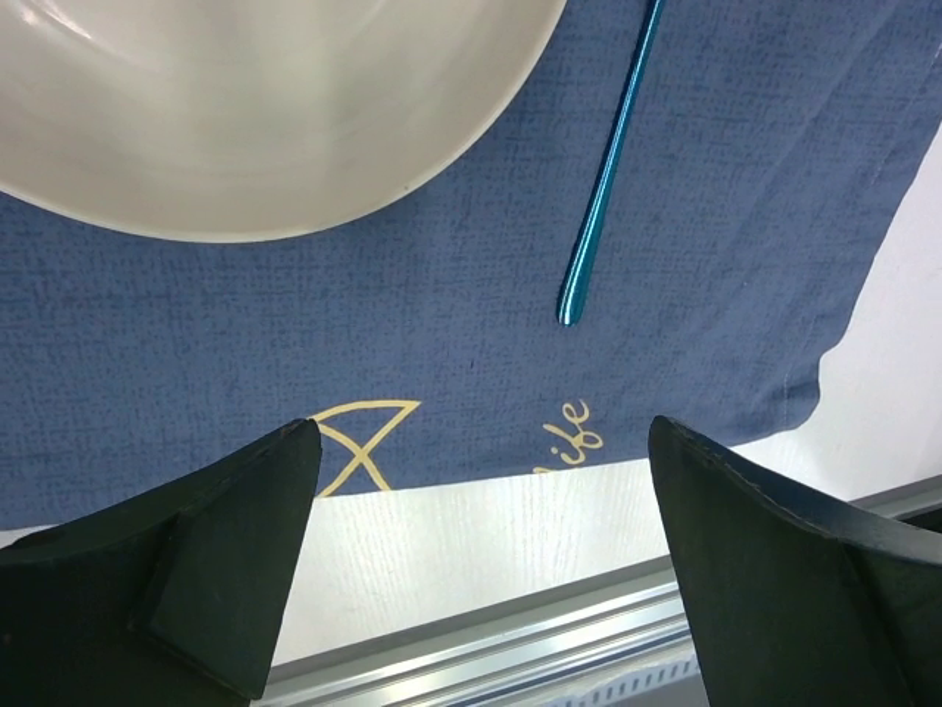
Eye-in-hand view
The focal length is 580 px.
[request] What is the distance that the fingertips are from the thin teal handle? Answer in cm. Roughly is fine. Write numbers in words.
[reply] twelve centimetres
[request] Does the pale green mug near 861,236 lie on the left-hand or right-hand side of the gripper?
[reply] can't see any pale green mug
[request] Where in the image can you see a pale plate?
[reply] 252,102
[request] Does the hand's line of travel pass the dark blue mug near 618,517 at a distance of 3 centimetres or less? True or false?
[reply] not in view
